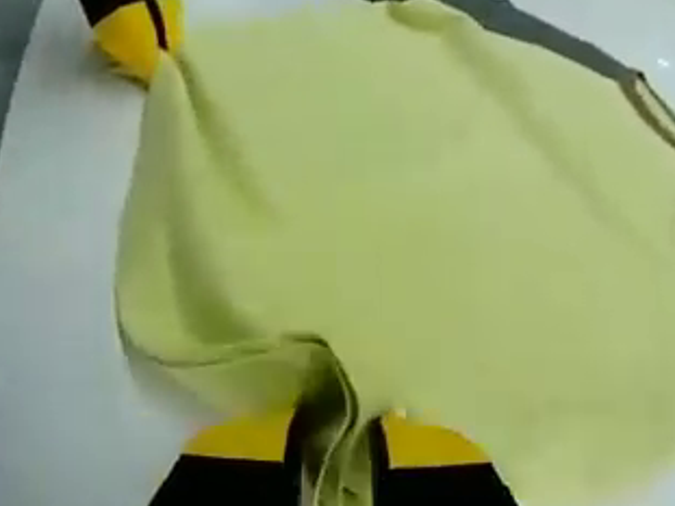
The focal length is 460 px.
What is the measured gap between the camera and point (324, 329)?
0.506ft

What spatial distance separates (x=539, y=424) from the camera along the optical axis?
0.472 feet

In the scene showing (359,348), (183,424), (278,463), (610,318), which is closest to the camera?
(278,463)

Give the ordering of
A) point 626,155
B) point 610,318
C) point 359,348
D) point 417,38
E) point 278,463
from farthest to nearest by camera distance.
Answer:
point 417,38
point 626,155
point 610,318
point 359,348
point 278,463

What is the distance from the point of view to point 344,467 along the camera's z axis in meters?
0.117

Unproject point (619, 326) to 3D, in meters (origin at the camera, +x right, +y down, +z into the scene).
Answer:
(0.121, 0.035, 0.171)

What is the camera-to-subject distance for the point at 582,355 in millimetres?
162

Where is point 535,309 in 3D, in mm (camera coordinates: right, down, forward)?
(79, 24, 172)

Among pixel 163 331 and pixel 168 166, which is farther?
pixel 168 166

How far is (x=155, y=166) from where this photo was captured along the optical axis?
188 millimetres

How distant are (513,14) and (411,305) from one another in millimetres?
318

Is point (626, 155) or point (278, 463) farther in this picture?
point (626, 155)

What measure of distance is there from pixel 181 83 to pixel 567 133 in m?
0.222

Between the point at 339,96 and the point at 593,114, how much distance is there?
0.175m

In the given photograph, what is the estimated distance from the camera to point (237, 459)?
3.45 inches

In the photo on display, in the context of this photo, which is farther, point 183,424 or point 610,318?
point 610,318

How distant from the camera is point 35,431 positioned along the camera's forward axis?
0.119 metres

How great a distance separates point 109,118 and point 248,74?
8.0 centimetres

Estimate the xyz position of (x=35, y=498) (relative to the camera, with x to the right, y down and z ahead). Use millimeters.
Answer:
(-93, 80, 107)

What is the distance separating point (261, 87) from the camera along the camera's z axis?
0.763ft

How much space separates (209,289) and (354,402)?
64mm

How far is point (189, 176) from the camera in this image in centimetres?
18.4

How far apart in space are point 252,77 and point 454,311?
165 mm
